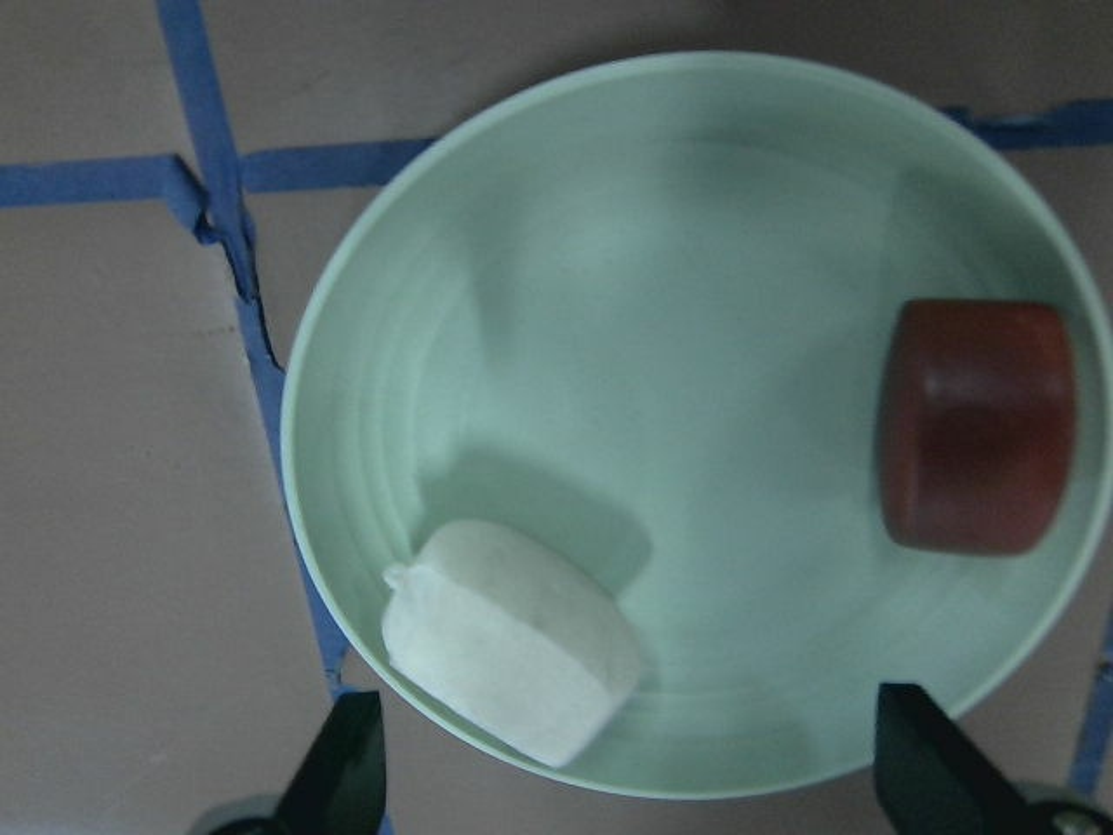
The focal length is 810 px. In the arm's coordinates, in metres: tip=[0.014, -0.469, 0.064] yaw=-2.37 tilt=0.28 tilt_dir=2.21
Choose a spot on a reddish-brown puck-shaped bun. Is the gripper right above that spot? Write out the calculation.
Reddish-brown puck-shaped bun: pixel (976, 428)
Where the gripper would land: (615, 530)
Gap right in the picture ≈ 0.074 m
Gap up in the picture ≈ 0.047 m
Picture right, in the arm's axes = (cos(yaw), sin(yaw)) = (cos(-2.37), sin(-2.37)) = (-0.717, -0.697)
Picture up, in the arm's axes = (-sin(yaw), cos(yaw)) = (0.697, -0.717)
Move = gap right × picture right + gap up × picture up = 0.074 × (-0.717, -0.697) + 0.047 × (0.697, -0.717) = (-0.020, -0.085) m
New position = tip + move = (0.014, -0.469) + (-0.020, -0.085) = (-0.006, -0.554) m
Distance to move = √((-0.020)² + (-0.085)²) = 0.087 m
Lined up (within 0.02 m)? 0.087 ≥ 0.02, so no
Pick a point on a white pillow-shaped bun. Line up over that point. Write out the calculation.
White pillow-shaped bun: pixel (512, 639)
Where the gripper would land: (615, 530)
Gap right in the picture ≈ -0.025 m
Gap up in the picture ≈ -0.006 m
Picture right, in the arm's axes = (cos(yaw), sin(yaw)) = (cos(-2.37), sin(-2.37)) = (-0.717, -0.697)
Picture up, in the arm's axes = (-sin(yaw), cos(yaw)) = (0.697, -0.717)
Move = gap right × picture right + gap up × picture up = -0.025 × (-0.717, -0.697) + (-0.006) × (0.697, -0.717) = (0.014, 0.022) m
New position = tip + move = (0.014, -0.469) + (0.014, 0.022) = (0.028, -0.447) m
Distance to move = √(0.014² + 0.022²) = 0.026 m
Lined up already (within 0.02 m)? 0.026 ≥ 0.02, so no
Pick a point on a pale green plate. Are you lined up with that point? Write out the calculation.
Pale green plate: pixel (694, 209)
Where the gripper would land: (615, 530)
Gap right in the picture ≈ 0.019 m
Gap up in the picture ≈ 0.088 m
Picture right, in the arm's axes = (cos(yaw), sin(yaw)) = (cos(-2.37), sin(-2.37)) = (-0.717, -0.697)
Picture up, in the arm's axes = (-sin(yaw), cos(yaw)) = (0.697, -0.717)
Move = gap right × picture right + gap up × picture up = 0.019 × (-0.717, -0.697) + 0.088 × (0.697, -0.717) = (0.048, -0.076) m
New position = tip + move = (0.014, -0.469) + (0.048, -0.076) = (0.062, -0.545) m
Distance to move = √(0.048² + (-0.076)²) = 0.090 m
Lined up (within 0.02 m)? 0.090 ≥ 0.02, so no
